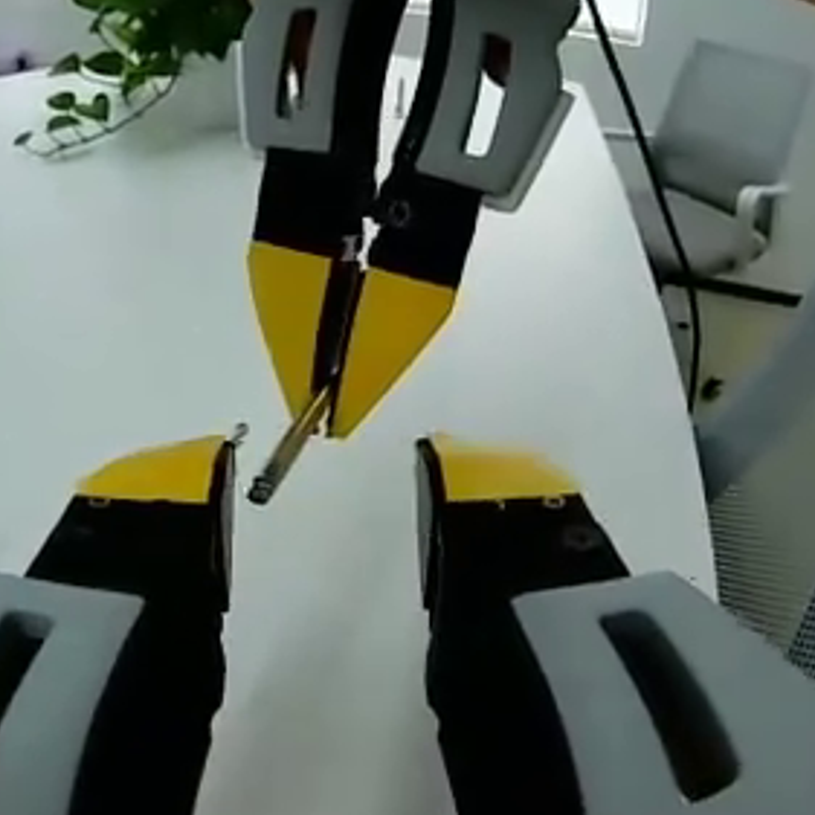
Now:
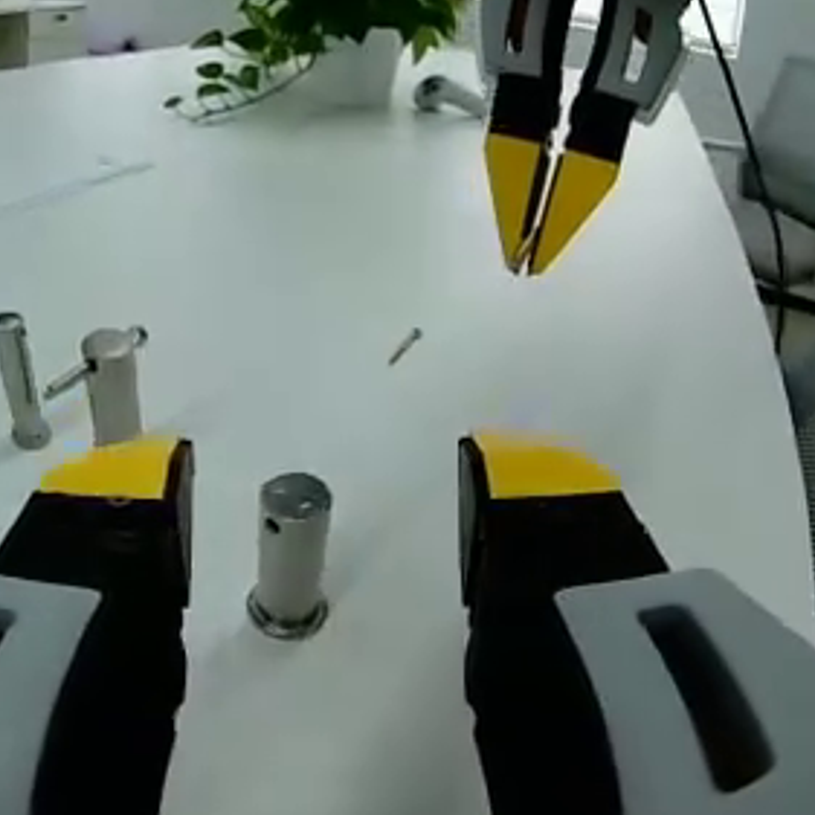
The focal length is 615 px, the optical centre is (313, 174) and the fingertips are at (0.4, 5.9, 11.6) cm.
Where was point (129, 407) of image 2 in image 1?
out of view
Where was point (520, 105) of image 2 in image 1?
[298, 197]
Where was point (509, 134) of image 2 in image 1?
[280, 243]
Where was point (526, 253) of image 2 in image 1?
[321, 412]
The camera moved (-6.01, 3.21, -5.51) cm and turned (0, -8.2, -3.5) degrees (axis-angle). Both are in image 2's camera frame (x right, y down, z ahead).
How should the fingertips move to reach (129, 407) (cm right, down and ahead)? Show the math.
In image 1: out of view, so can't triangulate
Depth by eye ≈ 21.1 cm
Right of the camera ≈ -6.9 cm
Down from the camera ≈ 8.7 cm
Offset = (right, down, depth) - fingertips = (-6.9, 8.7, 21.1) - (0.4, 5.9, 11.6) = (-7.3, 2.8, 9.5) cm
Between the fingers? no
